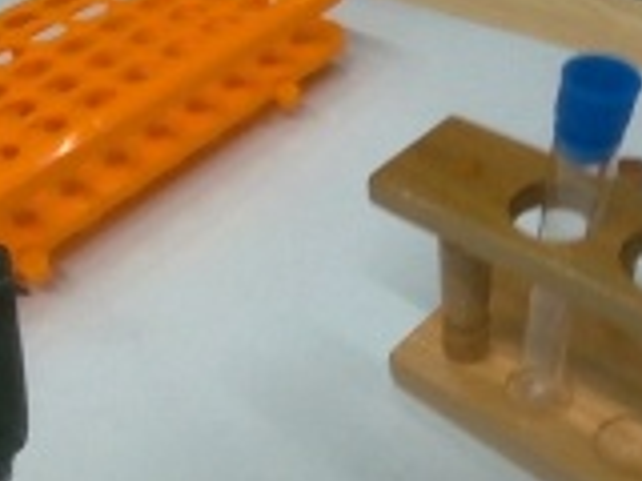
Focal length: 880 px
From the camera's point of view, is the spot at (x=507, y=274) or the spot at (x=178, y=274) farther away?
The spot at (x=178, y=274).

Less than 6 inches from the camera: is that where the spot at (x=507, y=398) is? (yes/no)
No.

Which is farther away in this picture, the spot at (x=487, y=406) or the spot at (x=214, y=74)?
The spot at (x=214, y=74).

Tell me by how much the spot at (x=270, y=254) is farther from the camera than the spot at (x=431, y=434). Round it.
3 inches.

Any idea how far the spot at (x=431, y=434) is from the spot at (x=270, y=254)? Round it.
4 inches.

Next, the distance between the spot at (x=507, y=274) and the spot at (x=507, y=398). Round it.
2 inches.

